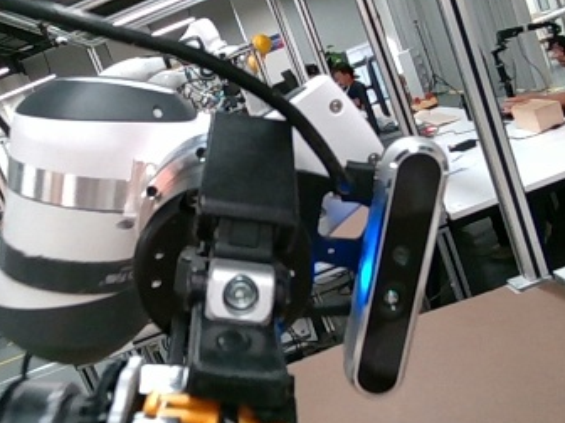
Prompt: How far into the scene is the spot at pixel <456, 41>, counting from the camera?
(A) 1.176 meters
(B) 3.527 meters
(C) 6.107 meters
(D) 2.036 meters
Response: (A)

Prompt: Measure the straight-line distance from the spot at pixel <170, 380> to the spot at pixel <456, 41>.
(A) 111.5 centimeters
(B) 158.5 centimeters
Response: (A)

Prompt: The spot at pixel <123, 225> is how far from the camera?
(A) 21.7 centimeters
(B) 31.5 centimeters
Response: (B)

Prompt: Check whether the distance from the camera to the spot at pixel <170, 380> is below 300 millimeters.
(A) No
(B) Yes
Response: (B)

